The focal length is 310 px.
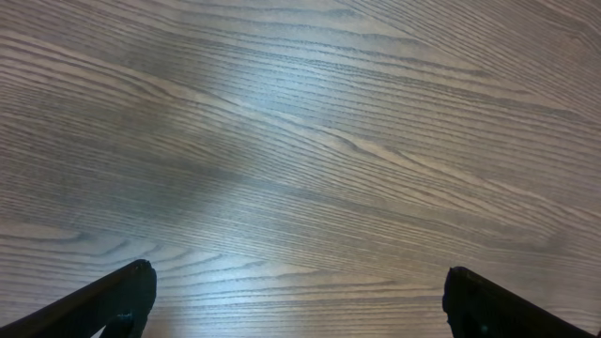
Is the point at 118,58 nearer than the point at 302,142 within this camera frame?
Yes

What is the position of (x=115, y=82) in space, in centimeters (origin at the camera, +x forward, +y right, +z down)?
(26.9, -16.6, -7.8)

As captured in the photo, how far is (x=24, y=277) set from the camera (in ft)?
0.944

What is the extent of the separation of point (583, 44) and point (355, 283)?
1.397ft

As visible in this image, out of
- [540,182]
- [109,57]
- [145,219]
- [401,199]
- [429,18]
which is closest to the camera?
[109,57]

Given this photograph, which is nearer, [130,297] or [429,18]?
[130,297]

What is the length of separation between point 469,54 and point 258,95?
9.85 inches

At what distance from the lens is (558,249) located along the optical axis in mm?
470

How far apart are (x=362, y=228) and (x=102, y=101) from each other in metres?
0.302

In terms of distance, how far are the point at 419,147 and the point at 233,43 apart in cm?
23.8

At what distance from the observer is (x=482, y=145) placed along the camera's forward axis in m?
0.387

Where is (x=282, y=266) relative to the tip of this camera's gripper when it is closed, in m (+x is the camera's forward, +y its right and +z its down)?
(0.259, -0.022, 0.078)

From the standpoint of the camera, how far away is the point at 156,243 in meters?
0.312

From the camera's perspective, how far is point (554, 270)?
0.479 m

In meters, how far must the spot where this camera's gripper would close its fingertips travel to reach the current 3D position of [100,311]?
0.052

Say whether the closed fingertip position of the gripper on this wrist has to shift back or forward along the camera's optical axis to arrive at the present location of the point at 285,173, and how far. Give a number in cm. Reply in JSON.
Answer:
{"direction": "forward", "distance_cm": 23.4}

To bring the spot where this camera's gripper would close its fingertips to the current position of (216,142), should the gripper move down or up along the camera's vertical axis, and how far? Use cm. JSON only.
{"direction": "up", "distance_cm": 6.1}

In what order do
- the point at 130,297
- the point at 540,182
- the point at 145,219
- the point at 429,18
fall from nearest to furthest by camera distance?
the point at 130,297 < the point at 145,219 < the point at 429,18 < the point at 540,182

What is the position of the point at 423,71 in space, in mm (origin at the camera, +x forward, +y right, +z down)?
(343, 138, -111)

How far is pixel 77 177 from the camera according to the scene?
279 millimetres

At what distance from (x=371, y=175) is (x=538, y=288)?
0.369 meters

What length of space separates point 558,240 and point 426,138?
0.999 ft

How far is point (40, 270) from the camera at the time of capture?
290mm

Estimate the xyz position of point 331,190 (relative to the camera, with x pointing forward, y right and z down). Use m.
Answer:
(0.348, 0.034, 0.023)

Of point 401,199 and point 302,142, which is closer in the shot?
point 302,142

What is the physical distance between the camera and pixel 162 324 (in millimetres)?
334

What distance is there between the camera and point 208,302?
13.46 inches
